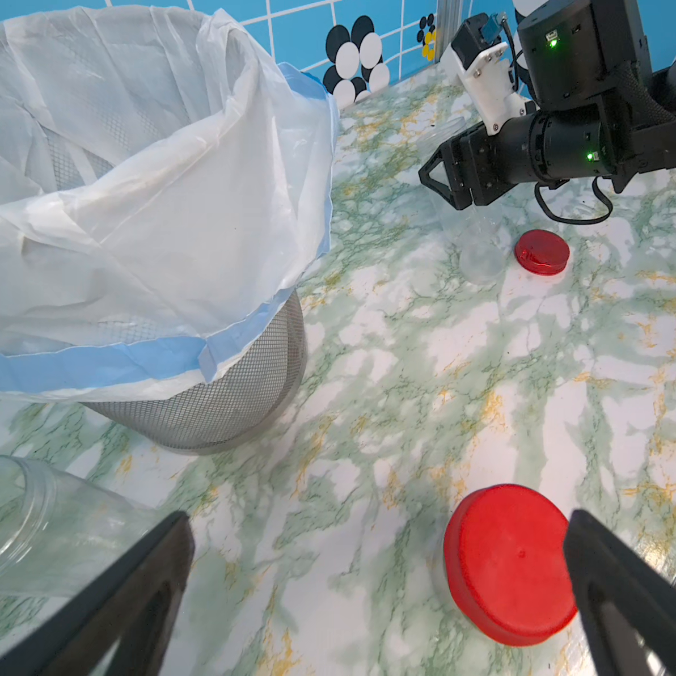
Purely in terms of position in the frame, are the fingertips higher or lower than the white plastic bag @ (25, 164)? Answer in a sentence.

The fingertips are lower in the frame.

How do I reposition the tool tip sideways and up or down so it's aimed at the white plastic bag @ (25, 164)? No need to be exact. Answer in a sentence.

The in-plane displacement between the gripper axis and the white plastic bag @ (25, 164) amounts to 0.26 meters to the left and 0.05 meters up.

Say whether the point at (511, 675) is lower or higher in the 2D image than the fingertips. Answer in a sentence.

In the 2D image, the point at (511, 675) appears lower than the fingertips.

